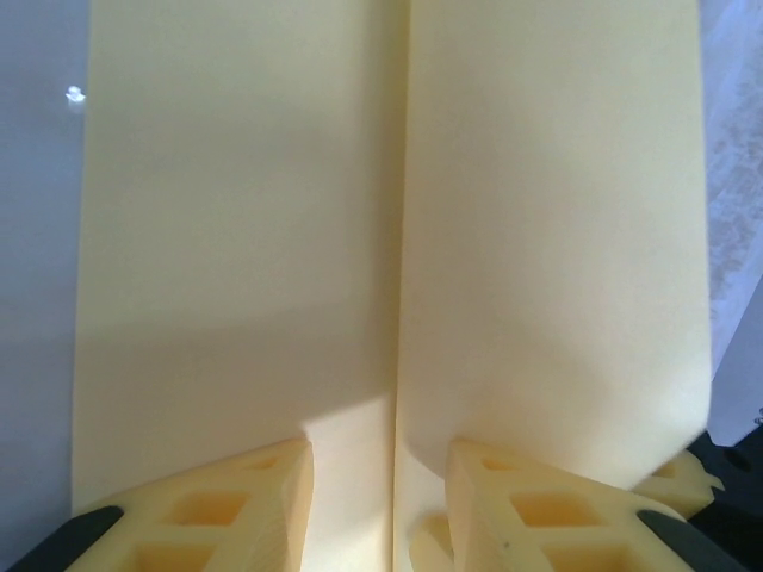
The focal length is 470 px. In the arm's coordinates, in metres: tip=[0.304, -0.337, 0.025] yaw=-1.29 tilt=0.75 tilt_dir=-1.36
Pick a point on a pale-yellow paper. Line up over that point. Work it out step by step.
Pale-yellow paper: at (537, 238)
Where the gripper would land: (351, 438)
Error right in the picture ≈ 0.039 m
Error up in the picture ≈ 0.039 m
Picture right, in the arm's axes = (cos(yaw), sin(yaw)) = (cos(-1.29), sin(-1.29)) = (0.277, -0.961)
Picture up, in the arm's axes = (-sin(yaw), cos(yaw)) = (0.961, 0.277)
Move = error right * picture right + error up * picture up = 0.039 * (0.277, -0.961) + 0.039 * (0.961, 0.277) = (0.048, -0.027) m
Target = tip + move = (0.304, -0.337) + (0.048, -0.027) = (0.352, -0.364) m
Length of the move = sqrt(0.048^2 + (-0.027)^2) = 0.055 m
Lined up before moving (within 0.02 m)? 0.055 >= 0.02, so no
